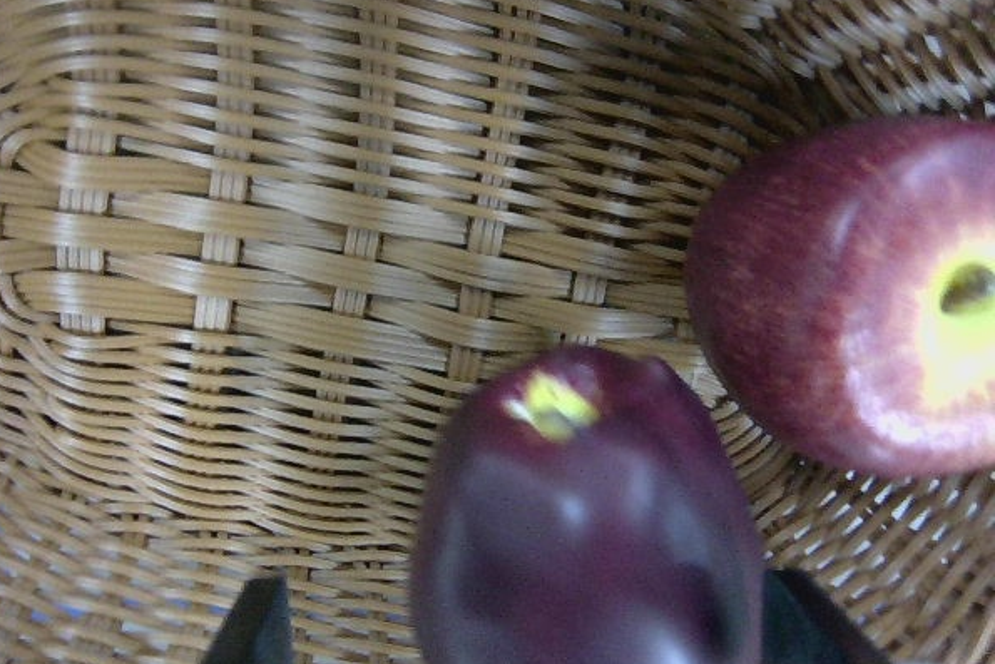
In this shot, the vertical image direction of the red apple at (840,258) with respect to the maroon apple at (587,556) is up.
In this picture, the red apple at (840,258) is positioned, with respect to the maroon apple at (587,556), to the right.
